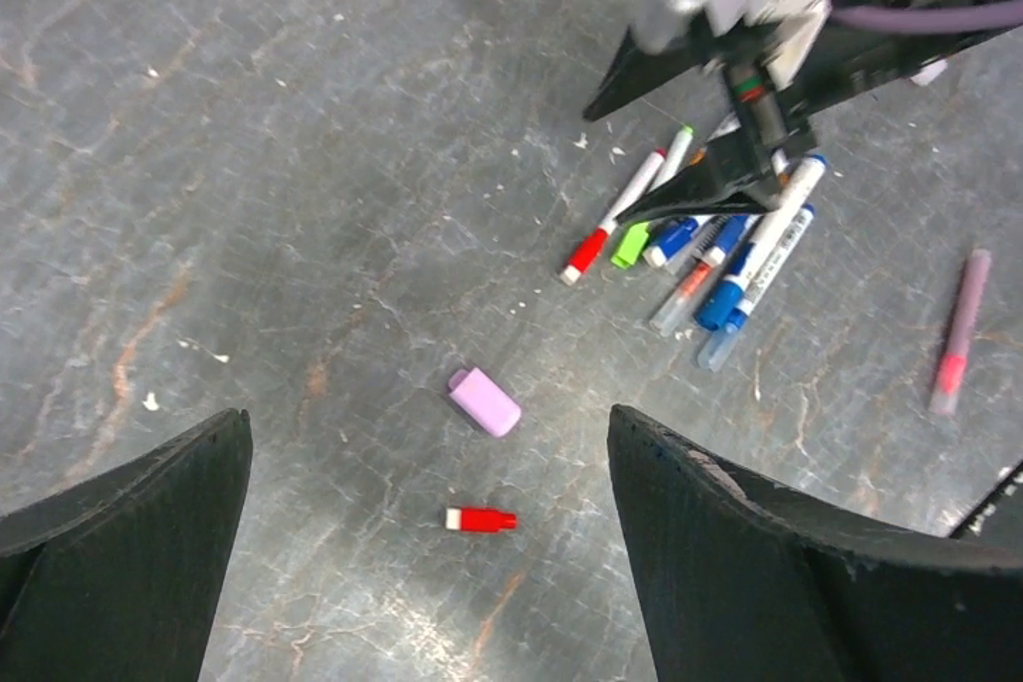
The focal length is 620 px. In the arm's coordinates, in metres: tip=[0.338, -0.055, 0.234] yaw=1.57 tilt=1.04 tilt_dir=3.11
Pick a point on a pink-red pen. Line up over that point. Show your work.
Pink-red pen: pixel (958, 333)
Where the gripper would land: (409, 432)
Gap right in the picture ≈ 0.367 m
Gap up in the picture ≈ 0.062 m
Picture right, in the arm's axes = (cos(yaw), sin(yaw)) = (cos(1.57), sin(1.57)) = (0.001, 1.000)
Picture up, in the arm's axes = (-sin(yaw), cos(yaw)) = (-1.000, 0.001)
Move = gap right * picture right + gap up * picture up = 0.367 * (0.001, 1.000) + 0.062 * (-1.000, 0.001) = (-0.062, 0.367) m
New position = tip + move = (0.338, -0.055) + (-0.062, 0.367) = (0.276, 0.312) m
Distance to move = sqrt((-0.062)^2 + 0.367^2) = 0.372 m
Lined up to begin with (within 0.02 m)? 0.372 >= 0.02, so no
